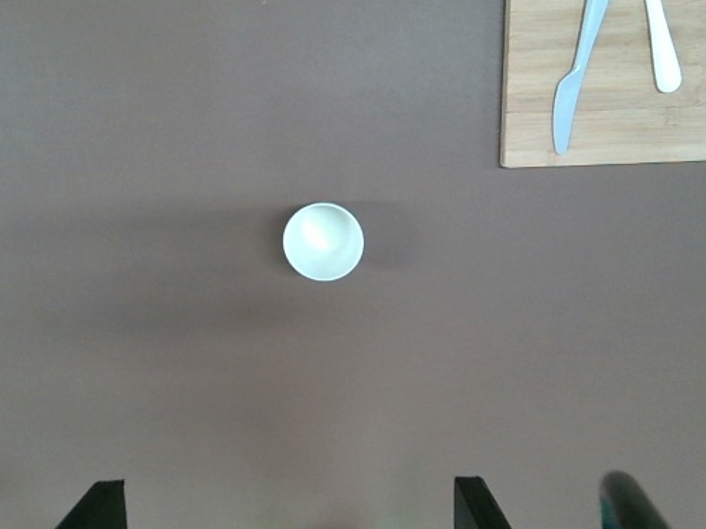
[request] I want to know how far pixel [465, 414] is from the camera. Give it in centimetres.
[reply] That's 66.5 centimetres.
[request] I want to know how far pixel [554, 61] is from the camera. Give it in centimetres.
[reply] That's 55.9 centimetres.
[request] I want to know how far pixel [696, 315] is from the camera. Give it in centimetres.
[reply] That's 63.8 centimetres.
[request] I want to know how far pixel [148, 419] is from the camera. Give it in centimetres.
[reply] That's 65.9 centimetres.
